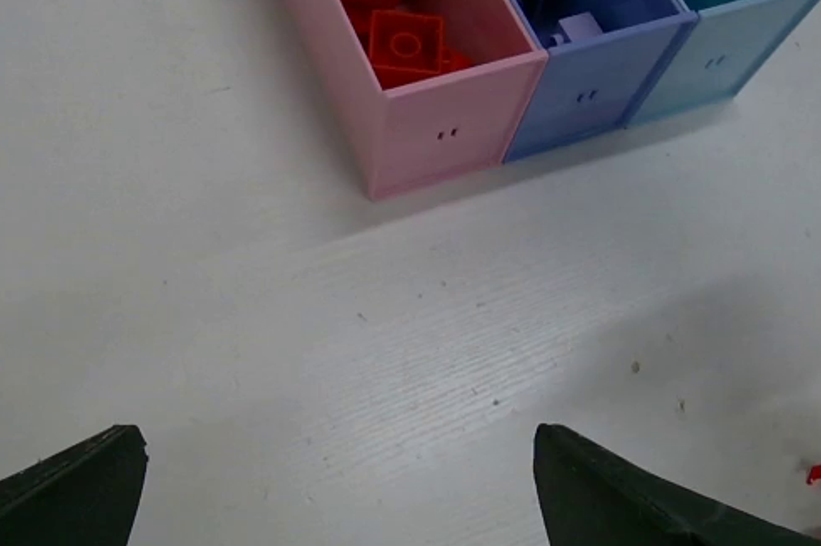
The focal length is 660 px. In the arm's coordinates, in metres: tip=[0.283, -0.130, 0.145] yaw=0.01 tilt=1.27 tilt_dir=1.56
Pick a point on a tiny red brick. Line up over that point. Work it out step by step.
Tiny red brick: pixel (406, 39)
Going straight down, the gripper lands at: (327, 527)
Gap right in the image ~ 0.031 m
Gap up in the image ~ 0.200 m
Image right, in the arm's axes = (cos(yaw), sin(yaw)) = (cos(0.01), sin(0.01)) = (1.000, 0.010)
Image up, in the arm's axes = (-sin(yaw), cos(yaw)) = (-0.010, 1.000)
Move = gap right * image right + gap up * image up = 0.031 * (1.000, 0.010) + 0.200 * (-0.010, 1.000) = (0.029, 0.200) m
Goal = tip + move = (0.283, -0.130) + (0.029, 0.200) = (0.312, 0.070) m
Distance to move = sqrt(0.029**2 + 0.200**2) = 0.202 m
Lined up to begin with (within 0.02 m)? 0.202 >= 0.02, so no
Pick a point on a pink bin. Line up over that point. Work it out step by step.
Pink bin: pixel (428, 131)
Going straight down, the gripper lands at: (327, 527)
Gap right in the image ~ 0.042 m
Gap up in the image ~ 0.167 m
Image right, in the arm's axes = (cos(yaw), sin(yaw)) = (cos(0.01), sin(0.01)) = (1.000, 0.010)
Image up, in the arm's axes = (-sin(yaw), cos(yaw)) = (-0.010, 1.000)
Move = gap right * image right + gap up * image up = 0.042 * (1.000, 0.010) + 0.167 * (-0.010, 1.000) = (0.040, 0.167) m
Goal = tip + move = (0.283, -0.130) + (0.040, 0.167) = (0.323, 0.037) m
Distance to move = sqrt(0.040**2 + 0.167**2) = 0.172 m
Lined up to begin with (within 0.02 m)? 0.172 >= 0.02, so no
